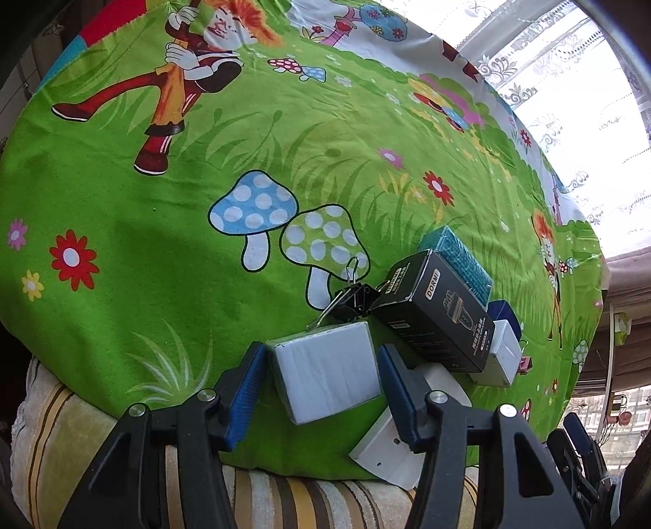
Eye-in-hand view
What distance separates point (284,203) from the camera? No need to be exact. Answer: Roughly 6 in
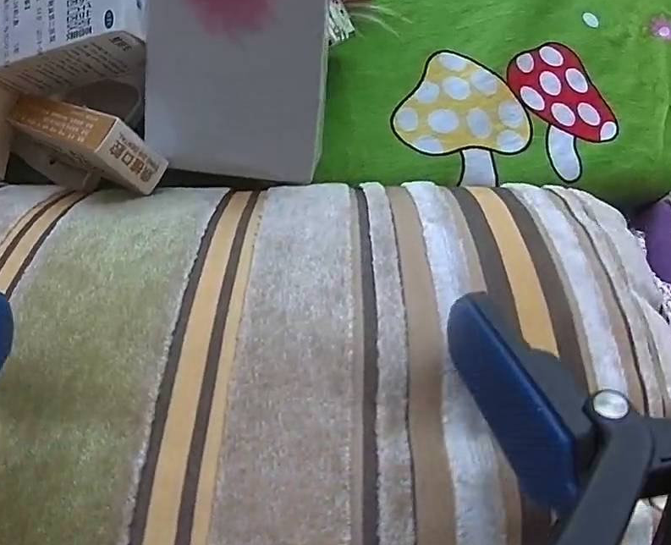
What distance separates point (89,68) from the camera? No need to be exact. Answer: Roughly 7 in
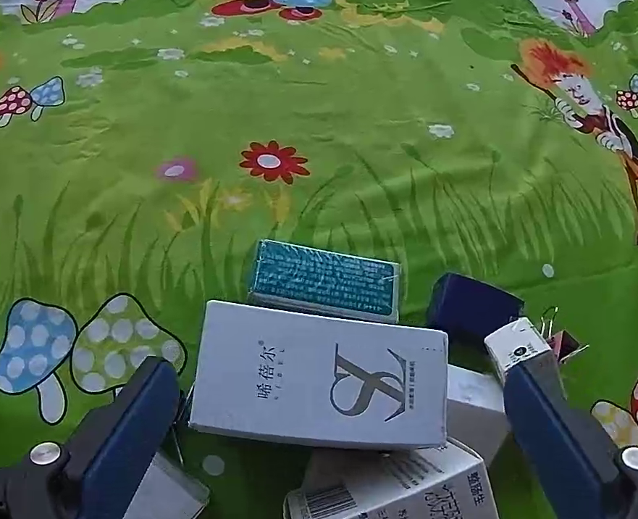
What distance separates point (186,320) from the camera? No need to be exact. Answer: Roughly 8 in
